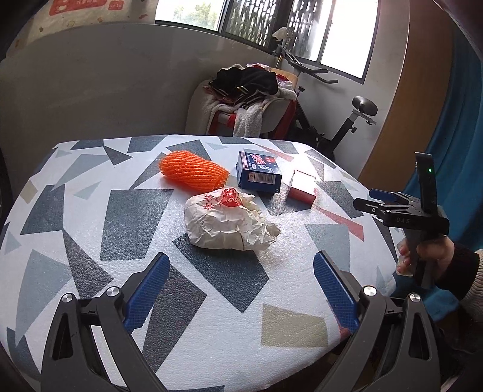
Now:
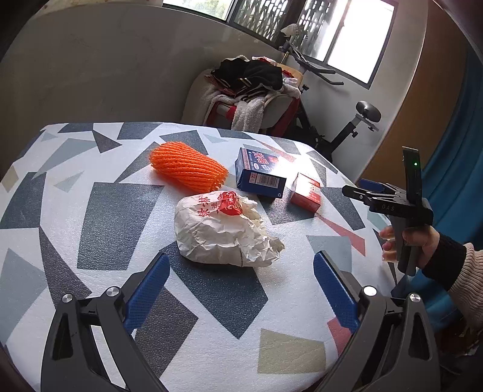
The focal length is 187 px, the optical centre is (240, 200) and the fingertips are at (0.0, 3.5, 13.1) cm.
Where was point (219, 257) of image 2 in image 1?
[223, 242]
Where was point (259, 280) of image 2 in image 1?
[260, 262]
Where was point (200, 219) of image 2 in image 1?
[206, 211]
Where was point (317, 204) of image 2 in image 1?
[313, 196]
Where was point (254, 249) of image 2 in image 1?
[253, 234]
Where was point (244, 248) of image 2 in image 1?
[244, 233]
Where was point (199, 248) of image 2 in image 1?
[206, 235]
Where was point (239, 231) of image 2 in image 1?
[239, 219]
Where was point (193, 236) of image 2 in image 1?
[200, 226]
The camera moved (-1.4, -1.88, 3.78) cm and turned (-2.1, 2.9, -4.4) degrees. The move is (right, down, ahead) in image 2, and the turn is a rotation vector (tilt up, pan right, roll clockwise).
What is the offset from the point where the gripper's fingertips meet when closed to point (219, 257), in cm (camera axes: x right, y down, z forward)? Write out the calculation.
Match in image 1: (223, 242)
Lens distortion: small
Without the rotation = (223, 242) rotated by (2.1, -2.9, 4.4) degrees = (211, 233)
Disparity in y = 233 - 257 = -24 px
Pixels from centre = 233 - 200 = 33 px
Depth = (focal length · move down - pixels from centre · move ahead) / disparity = (187 · (-1.88) - 33 · 3.78) / (-24) = (-351.56 - 124.74) / (-24) = -476.3 / (-24) = 19.8 cm
Right of the camera ≈ -2.3 cm
Down from the camera ≈ 6.3 cm
Offset = (right, down, depth) - fingertips = (-2.3, 6.3, 19.8) - (0.0, 3.5, 13.1) = (-2.3, 2.8, 6.7) cm
Between the fingers? no
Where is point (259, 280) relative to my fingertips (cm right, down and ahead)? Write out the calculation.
Match in image 1: (260, 262)
Lens distortion: too large to triangulate
Depth ≈ 20.5 cm
Right of the camera ≈ 2.2 cm
Down from the camera ≈ 9.4 cm
Offset = (right, down, depth) - fingertips = (2.2, 9.4, 20.5) - (0.0, 3.5, 13.1) = (2.2, 5.9, 7.4) cm
Between the fingers? no
